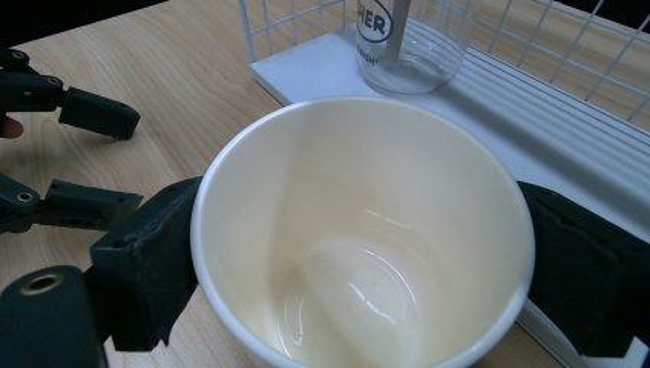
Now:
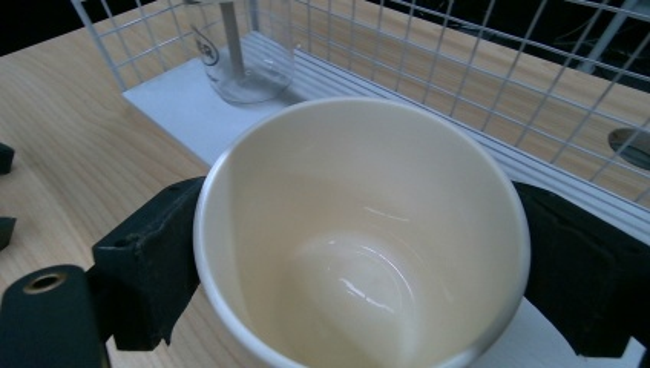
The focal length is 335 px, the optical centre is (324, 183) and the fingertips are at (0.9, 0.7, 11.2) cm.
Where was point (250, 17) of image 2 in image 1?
out of view
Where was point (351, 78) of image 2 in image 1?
[519, 76]
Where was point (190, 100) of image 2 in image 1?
[328, 80]
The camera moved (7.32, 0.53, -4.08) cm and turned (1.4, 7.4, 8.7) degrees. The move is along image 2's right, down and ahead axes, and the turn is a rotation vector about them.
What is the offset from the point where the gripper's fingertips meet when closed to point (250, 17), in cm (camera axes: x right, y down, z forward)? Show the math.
Same point in image 1: out of view, so can't triangulate
Depth by eye ≈ 21.0 cm
Right of the camera = (x - centre x) × depth / focal length = (250 - 324) × 21.0 / 335 = -4.6 cm
Down from the camera = (y - centre y) × depth / focal length = (17 - 183) × 21.0 / 335 = -10.4 cm
From the fingertips = (right, down, depth) - fingertips = (-4.6, -10.4, 21.0) - (0.9, 0.7, 11.2) = (-5.5, -11.1, 9.8) cm
Between the fingers? no
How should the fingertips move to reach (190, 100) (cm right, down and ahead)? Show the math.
Same point in image 1: (328, 80)
Lens distortion: small
Without the rotation = (328, 80) rotated by (-1.4, -7.4, -8.7) degrees = (270, 92)
Shift in x = 270 - 190 = 80 px
Pixels from centre = 270 - 324 = -54 px
Depth = (focal length × move right - pixels from centre × move ahead) / shift = (335 × 7.32 - (-54) × (-4.08)) / 80 = (2452.2 - 220.32) / 80 = 2231.88 / 80 = 27.9 cm
Right of the camera = (x - centre x) × depth / focal length = (190 - 324) × 27.9 / 335 = -11.2 cm
Down from the camera = (y - centre y) × depth / focal length = (100 - 183) × 27.9 / 335 = -6.9 cm
From the fingertips = (right, down, depth) - fingertips = (-11.2, -6.9, 27.9) - (0.9, 0.7, 11.2) = (-12.1, -7.6, 16.7) cm
Between the fingers? no
